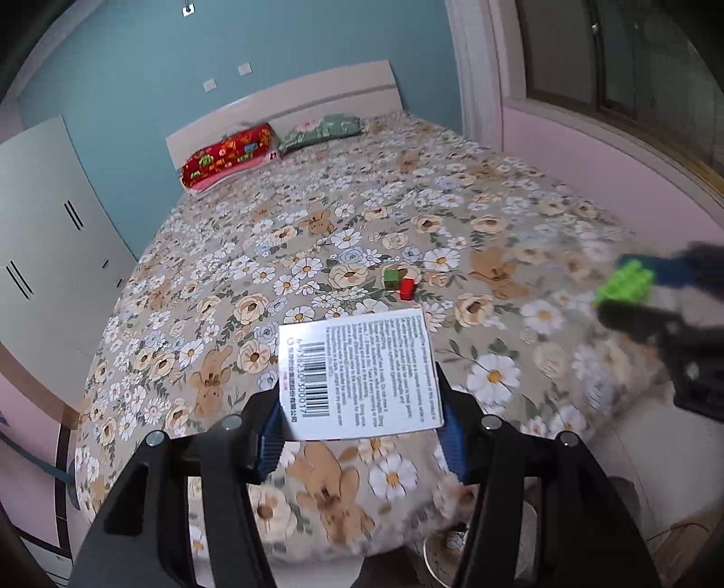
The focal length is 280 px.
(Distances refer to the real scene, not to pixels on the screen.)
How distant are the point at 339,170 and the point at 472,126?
1.450 m

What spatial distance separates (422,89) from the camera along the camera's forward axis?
1.712 metres

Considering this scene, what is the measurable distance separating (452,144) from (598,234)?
820 millimetres

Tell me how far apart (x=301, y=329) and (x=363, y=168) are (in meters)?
1.119

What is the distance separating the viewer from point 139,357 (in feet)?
1.893

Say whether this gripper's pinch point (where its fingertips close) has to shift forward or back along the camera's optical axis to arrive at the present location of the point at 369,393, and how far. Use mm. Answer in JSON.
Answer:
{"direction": "back", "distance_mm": 44}

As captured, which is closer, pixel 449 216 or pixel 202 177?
pixel 449 216

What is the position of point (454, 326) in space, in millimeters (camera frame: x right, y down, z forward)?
(152, 44, 456)

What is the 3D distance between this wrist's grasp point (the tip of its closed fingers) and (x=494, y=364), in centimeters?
32.3

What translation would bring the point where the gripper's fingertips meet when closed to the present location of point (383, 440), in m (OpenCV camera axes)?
(0.025, 0.158, 0.216)

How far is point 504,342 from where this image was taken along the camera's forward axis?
40.2cm

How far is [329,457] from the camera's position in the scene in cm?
34.4

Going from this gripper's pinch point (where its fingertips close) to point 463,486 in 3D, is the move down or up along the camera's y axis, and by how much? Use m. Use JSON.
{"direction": "down", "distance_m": 0.214}

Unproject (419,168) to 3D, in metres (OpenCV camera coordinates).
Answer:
(0.207, -0.504, 0.960)

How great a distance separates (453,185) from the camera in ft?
2.678

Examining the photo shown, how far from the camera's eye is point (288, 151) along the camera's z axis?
1.577 meters

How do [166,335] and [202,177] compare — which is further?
[202,177]

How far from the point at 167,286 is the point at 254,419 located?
988 millimetres

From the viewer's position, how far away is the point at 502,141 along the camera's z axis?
1.675 m

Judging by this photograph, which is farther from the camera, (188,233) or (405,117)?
(405,117)

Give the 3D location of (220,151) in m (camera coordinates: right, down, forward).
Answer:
(-0.874, -0.895, 1.326)

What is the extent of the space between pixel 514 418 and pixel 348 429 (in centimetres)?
34.5

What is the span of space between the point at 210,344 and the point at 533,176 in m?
1.109

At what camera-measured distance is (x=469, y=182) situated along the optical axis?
2.670 feet

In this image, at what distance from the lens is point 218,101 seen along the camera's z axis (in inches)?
56.42

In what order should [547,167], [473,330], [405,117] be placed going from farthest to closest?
[405,117], [547,167], [473,330]

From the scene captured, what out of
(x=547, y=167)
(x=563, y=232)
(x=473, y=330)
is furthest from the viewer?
(x=547, y=167)
